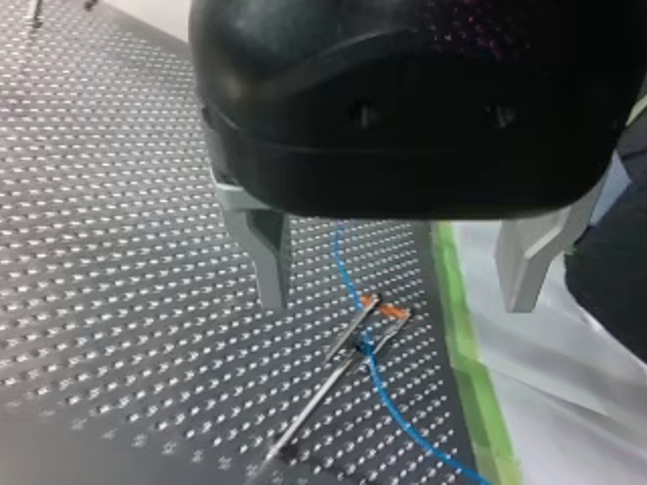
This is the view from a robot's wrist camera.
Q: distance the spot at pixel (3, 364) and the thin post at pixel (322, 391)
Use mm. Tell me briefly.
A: Estimated: 208 millimetres.
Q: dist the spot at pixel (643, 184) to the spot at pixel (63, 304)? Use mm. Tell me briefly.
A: Roughly 854 millimetres.
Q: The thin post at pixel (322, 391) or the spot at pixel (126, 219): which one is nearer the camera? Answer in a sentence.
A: That's the thin post at pixel (322, 391).
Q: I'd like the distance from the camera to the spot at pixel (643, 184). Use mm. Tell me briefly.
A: Roughly 945 millimetres.
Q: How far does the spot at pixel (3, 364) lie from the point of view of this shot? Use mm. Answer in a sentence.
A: I'd estimate 409 millimetres.
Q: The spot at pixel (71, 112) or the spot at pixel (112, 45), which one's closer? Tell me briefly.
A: the spot at pixel (71, 112)
